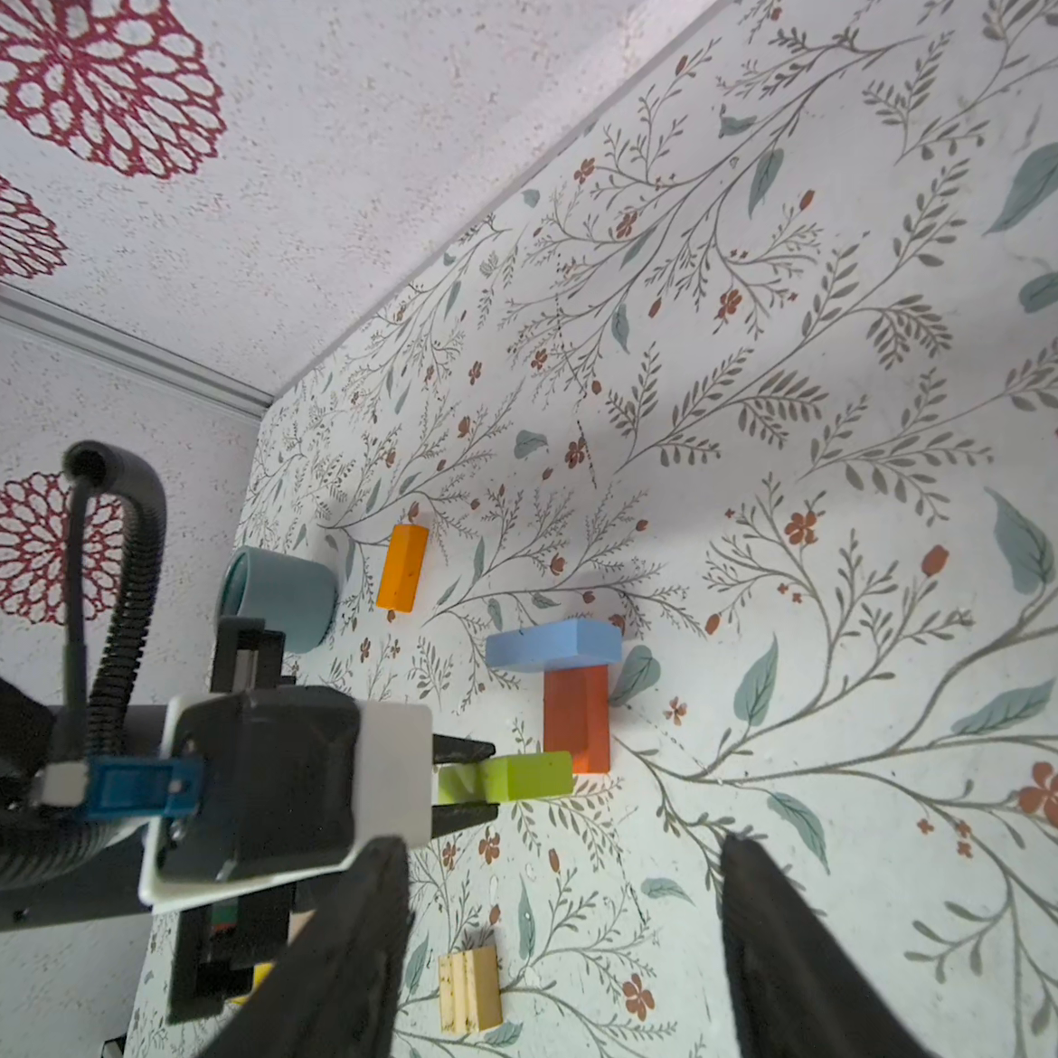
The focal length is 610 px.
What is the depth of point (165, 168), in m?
0.535
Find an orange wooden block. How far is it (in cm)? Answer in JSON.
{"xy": [401, 566], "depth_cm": 42.7}
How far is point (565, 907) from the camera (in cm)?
27.1
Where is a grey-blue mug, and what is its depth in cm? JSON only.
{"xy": [278, 599], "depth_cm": 48.2}
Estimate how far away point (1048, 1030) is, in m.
0.155
